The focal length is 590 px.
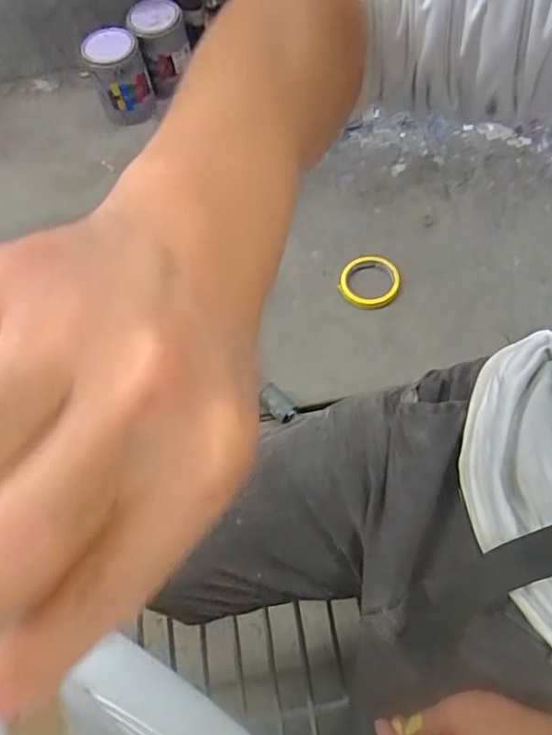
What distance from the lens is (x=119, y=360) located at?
0.404 ft

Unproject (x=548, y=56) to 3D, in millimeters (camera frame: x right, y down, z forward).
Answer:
(118, -134, 255)

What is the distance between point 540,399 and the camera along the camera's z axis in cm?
44.7

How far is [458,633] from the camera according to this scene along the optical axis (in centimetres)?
47.1

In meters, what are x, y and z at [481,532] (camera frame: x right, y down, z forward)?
(0.153, 0.122, 0.429)

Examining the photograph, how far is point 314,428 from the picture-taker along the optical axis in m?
0.545

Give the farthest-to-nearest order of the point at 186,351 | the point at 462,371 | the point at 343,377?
the point at 343,377, the point at 462,371, the point at 186,351

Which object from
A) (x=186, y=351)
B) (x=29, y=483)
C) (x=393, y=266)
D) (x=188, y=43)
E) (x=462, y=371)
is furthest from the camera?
(x=188, y=43)

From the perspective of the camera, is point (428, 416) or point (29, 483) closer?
point (29, 483)

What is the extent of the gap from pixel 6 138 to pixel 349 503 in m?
1.001

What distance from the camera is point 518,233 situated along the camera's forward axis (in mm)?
988

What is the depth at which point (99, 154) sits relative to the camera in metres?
1.175

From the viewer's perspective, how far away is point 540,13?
0.794ft

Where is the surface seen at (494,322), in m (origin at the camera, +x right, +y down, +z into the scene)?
(0.335, -0.068, 0.895)

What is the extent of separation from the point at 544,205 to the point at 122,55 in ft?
2.730

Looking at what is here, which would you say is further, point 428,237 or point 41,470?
point 428,237

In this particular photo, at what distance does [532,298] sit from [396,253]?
0.231 metres

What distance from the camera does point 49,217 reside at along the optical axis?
1.163 m

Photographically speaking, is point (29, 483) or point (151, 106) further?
point (151, 106)

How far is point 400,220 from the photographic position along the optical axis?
102.3 centimetres

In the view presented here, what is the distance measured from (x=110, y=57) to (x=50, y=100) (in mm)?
157

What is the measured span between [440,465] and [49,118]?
1.086 m

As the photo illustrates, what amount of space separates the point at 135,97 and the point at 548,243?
827 mm
